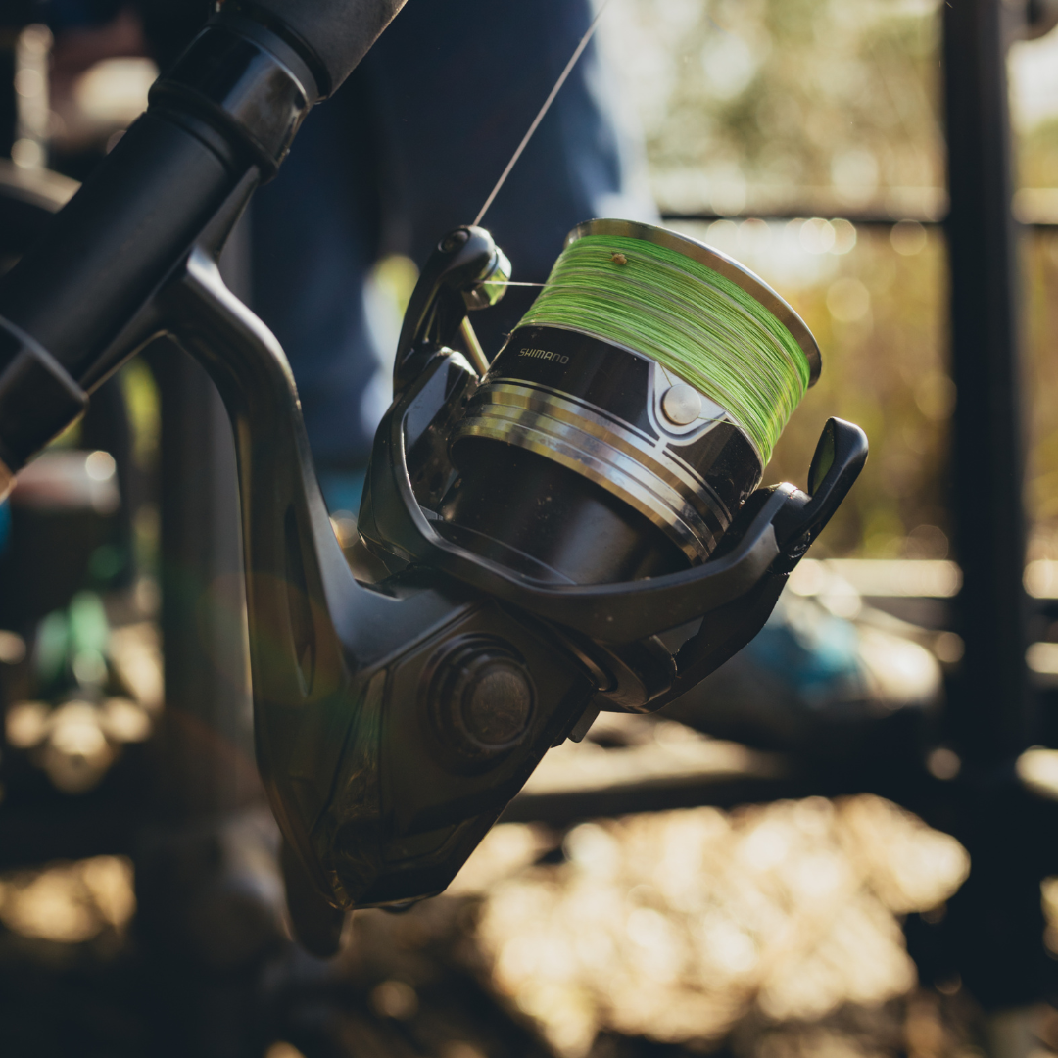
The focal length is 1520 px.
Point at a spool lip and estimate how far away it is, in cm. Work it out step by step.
Location: (716, 265)
Endpoints: (585, 221), (822, 355)
Span in pixels = sqrt((822 - 585)^2 + (355 - 221)^2) = 272 px
Physical span ≈ 4.9 cm
Depth = focal length * physical span / span in pixels = 1520 * 4.9 / 272 = 27.4 cm
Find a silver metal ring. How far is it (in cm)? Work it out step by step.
Location: (603, 458)
Endpoints: (478, 391), (728, 524)
Span in pixels = sqrt((728 - 478)^2 + (524 - 391)^2) = 283 px
Physical span ≈ 5.1 cm
Depth = focal length * physical span / span in pixels = 1520 * 5.1 / 283 = 27.4 cm
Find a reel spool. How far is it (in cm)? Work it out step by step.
Location: (625, 410)
Endpoints: (495, 559), (745, 271)
Span in pixels = sqrt((745 - 495)^2 + (559 - 271)^2) = 381 px
Physical span ≈ 6.9 cm
Depth = focal length * physical span / span in pixels = 1520 * 6.9 / 381 = 27.5 cm
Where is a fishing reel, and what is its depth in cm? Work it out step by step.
Location: (479, 566)
Endpoints: (267, 793), (749, 275)
Span in pixels = sqrt((749 - 267)^2 + (793 - 275)^2) = 708 px
Physical span ≈ 12.6 cm
Depth = focal length * physical span / span in pixels = 1520 * 12.6 / 708 = 27.1 cm
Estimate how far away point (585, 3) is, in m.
0.32
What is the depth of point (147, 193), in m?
0.27
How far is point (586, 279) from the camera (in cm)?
28.5
